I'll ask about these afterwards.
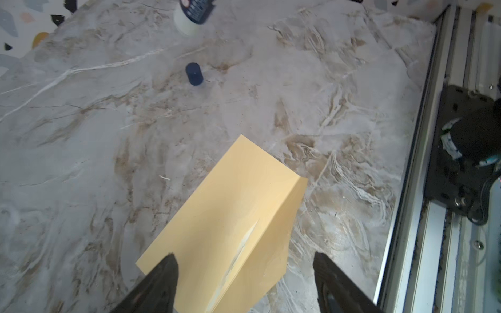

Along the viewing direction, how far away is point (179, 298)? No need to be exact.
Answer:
21 cm.
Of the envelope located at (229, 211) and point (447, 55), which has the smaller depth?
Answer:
The envelope located at (229, 211).
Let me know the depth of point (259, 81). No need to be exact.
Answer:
33 cm.
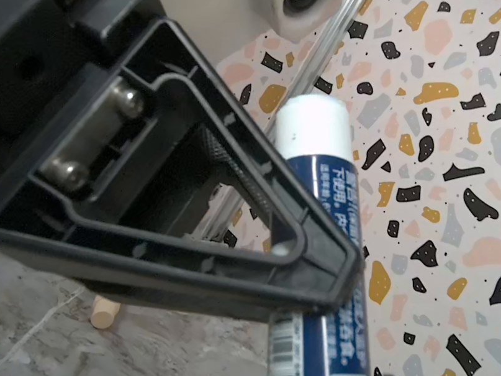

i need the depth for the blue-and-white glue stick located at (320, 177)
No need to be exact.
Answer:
11 cm.
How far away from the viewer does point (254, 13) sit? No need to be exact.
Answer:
16 cm.
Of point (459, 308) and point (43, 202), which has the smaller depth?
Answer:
Point (43, 202).
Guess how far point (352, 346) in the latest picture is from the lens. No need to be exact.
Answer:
10 cm.
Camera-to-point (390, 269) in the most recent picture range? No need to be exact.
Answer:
67 cm.
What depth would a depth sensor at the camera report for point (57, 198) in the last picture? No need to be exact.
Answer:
10 cm.
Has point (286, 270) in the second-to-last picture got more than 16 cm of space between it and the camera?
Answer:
Yes.
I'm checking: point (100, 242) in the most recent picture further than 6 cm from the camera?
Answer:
Yes.
